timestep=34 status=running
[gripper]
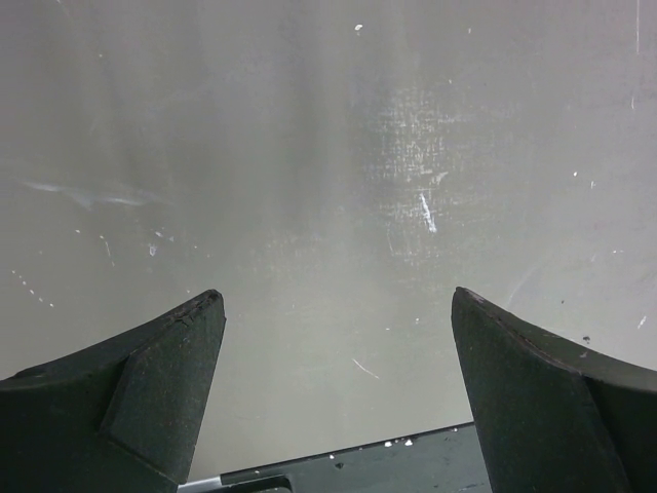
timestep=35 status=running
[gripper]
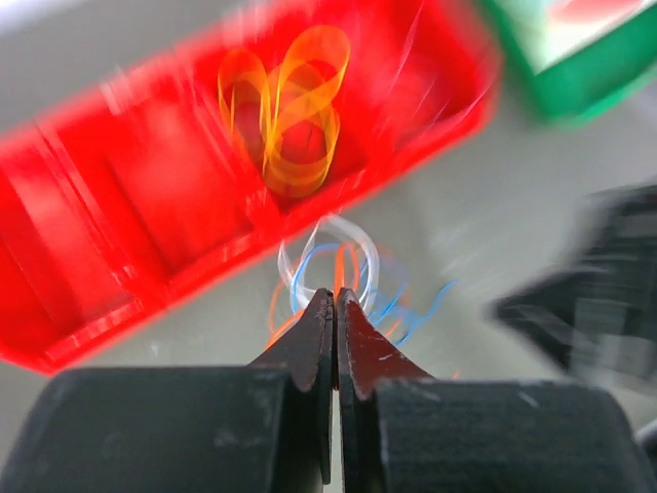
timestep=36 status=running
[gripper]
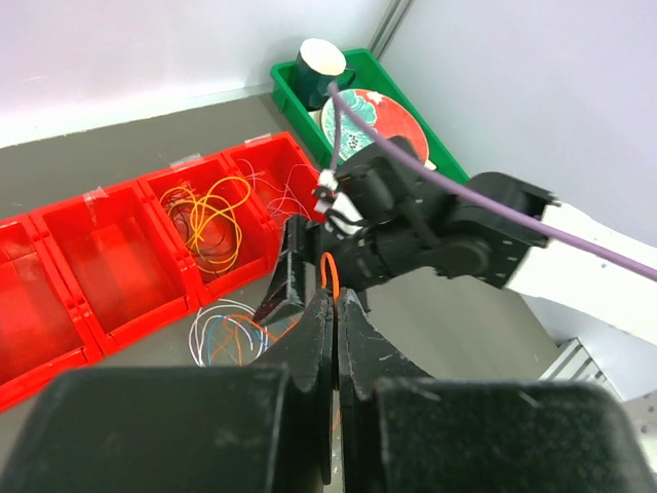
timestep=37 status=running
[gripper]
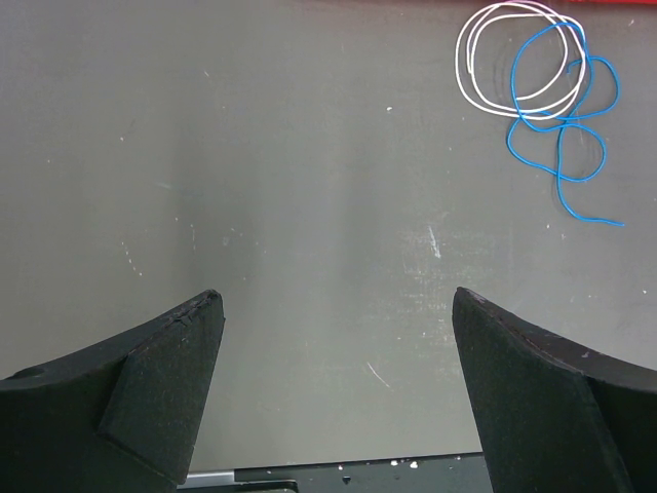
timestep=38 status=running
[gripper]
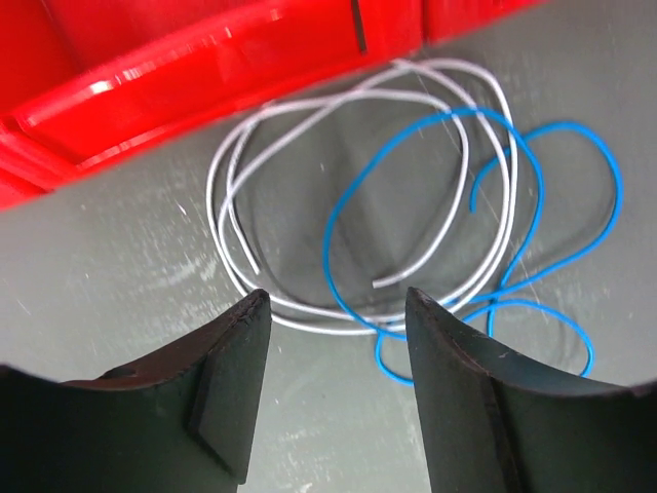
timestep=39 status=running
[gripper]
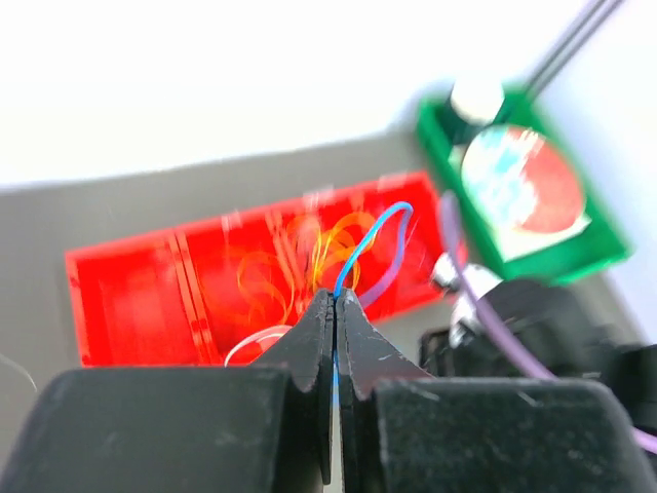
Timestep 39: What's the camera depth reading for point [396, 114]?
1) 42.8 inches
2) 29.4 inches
2
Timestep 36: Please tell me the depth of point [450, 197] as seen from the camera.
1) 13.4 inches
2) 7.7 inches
1
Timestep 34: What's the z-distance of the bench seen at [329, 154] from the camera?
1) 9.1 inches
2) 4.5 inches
1
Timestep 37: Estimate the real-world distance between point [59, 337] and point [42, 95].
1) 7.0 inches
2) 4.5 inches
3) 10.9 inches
1
